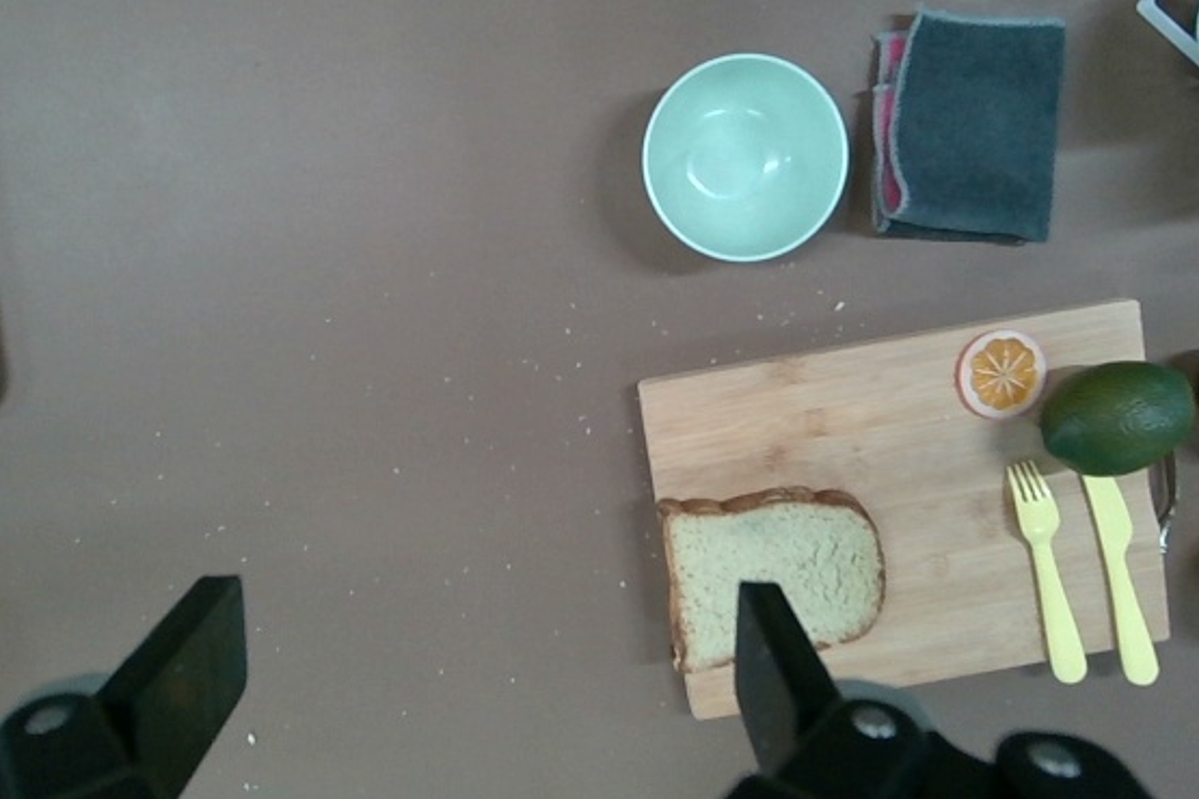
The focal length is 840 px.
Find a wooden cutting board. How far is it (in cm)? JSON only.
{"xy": [867, 422], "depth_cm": 54.6}
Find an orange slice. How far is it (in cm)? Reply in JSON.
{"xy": [1003, 368], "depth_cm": 53.7}
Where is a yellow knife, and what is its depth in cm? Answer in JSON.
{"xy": [1102, 493], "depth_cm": 54.8}
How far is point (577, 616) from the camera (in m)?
0.574
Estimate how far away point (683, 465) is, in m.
0.549
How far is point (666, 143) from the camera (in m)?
0.511
